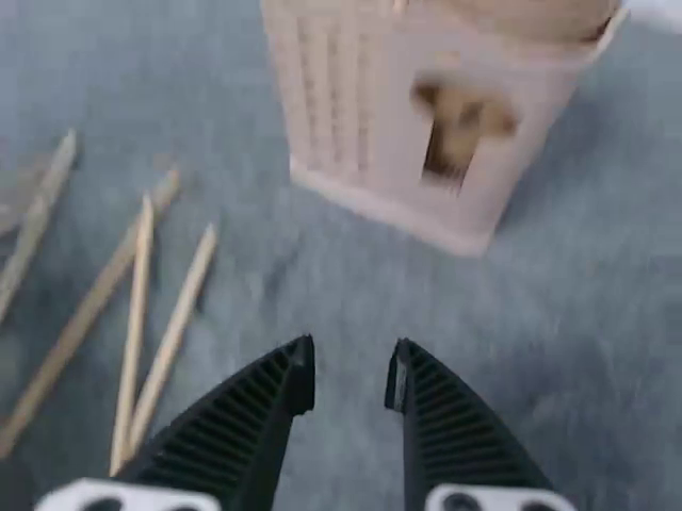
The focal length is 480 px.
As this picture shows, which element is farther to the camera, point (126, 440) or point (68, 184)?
point (68, 184)

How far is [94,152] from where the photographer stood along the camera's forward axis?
1.108 feet

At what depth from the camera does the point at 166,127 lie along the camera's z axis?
343 millimetres

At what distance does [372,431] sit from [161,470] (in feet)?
0.627

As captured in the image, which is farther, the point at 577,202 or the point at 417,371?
the point at 577,202

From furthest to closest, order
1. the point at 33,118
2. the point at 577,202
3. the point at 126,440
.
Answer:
1. the point at 33,118
2. the point at 577,202
3. the point at 126,440

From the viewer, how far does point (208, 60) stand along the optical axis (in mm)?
367

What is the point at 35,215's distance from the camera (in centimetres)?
31.9

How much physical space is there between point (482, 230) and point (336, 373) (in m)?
0.120

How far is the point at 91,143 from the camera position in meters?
0.341

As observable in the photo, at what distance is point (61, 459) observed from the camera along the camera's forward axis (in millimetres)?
257

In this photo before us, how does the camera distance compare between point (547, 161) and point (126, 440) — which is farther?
point (547, 161)

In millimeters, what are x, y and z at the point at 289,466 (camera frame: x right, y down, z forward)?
(-24, 111, 250)

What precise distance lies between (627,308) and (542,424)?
8.4 cm

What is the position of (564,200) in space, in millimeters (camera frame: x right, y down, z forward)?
(142, -31, 302)

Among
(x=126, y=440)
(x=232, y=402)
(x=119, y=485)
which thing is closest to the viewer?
(x=119, y=485)

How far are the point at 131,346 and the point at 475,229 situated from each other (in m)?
0.211

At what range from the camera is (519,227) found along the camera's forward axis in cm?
29.8

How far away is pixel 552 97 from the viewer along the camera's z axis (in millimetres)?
178

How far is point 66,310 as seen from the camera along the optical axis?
0.956 ft

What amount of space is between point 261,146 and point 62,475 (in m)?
0.225

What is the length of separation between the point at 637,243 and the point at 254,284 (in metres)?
0.229

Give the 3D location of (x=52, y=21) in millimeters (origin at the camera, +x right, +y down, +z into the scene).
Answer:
(-229, -186, 392)
